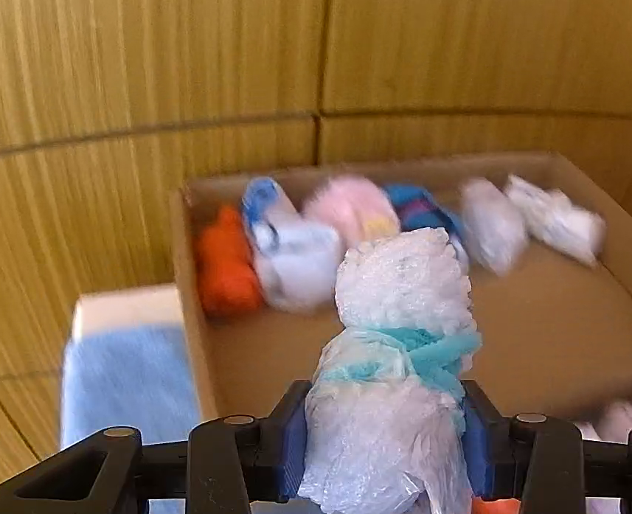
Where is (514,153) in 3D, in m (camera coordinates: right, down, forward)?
(0.166, -0.088, 0.440)

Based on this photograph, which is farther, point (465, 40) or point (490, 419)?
point (465, 40)

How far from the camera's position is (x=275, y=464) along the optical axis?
0.323 ft

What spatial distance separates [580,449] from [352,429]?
0.053 metres

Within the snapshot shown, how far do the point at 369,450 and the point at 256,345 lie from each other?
8.74 inches

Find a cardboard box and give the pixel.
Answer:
(575, 315)

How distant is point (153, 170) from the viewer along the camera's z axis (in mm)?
420

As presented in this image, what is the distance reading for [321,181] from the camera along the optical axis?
1.400ft

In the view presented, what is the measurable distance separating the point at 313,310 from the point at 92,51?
239 mm

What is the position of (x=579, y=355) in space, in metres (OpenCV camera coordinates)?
(0.169, 0.064, 0.324)

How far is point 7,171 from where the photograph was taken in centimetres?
39.2

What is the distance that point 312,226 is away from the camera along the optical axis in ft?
1.144

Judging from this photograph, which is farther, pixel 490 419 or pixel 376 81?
pixel 376 81

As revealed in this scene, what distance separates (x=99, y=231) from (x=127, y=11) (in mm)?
187

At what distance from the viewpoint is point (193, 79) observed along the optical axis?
1.233 ft

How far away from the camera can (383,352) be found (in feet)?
0.440

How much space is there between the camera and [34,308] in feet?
1.551
